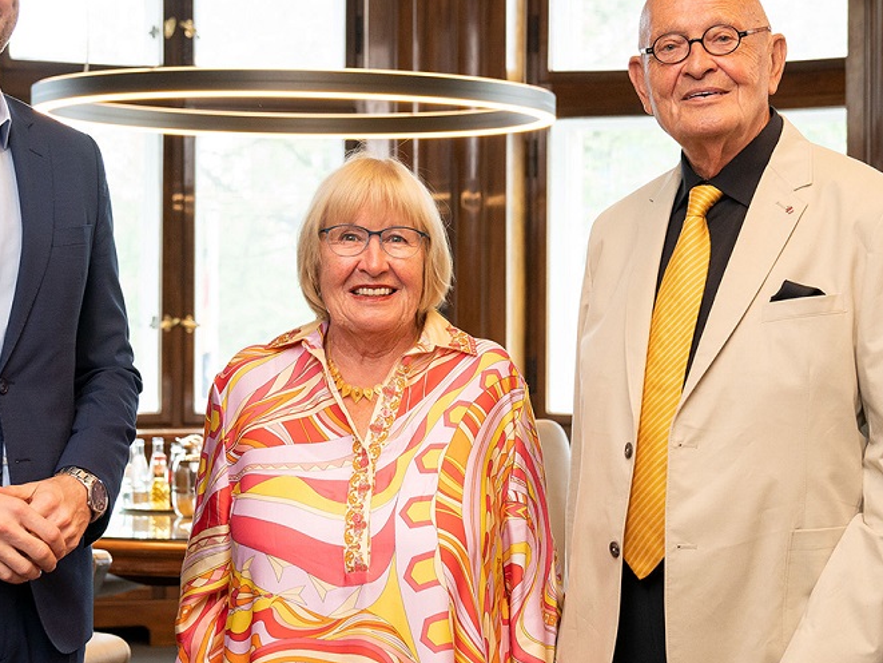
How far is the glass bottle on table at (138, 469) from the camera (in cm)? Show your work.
Opposite edges: (138, 438), (135, 508)
True size ≈ 26.5 cm
Size in pixels = √((138 - 135)² + (508 - 438)²) = 70 px
Focal length ≈ 1590 px
Depth = focal length · true size / size in pixels = 1590 · 26.5 / 70 = 601.9 cm
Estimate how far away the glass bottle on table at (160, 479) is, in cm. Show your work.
Opposite edges: (157, 436), (161, 512)
True size ≈ 27.8 cm
Size in pixels = √((161 - 157)² + (512 - 436)²) = 76 px
Depth = focal length · true size / size in pixels = 1590 · 27.8 / 76 = 581.6 cm
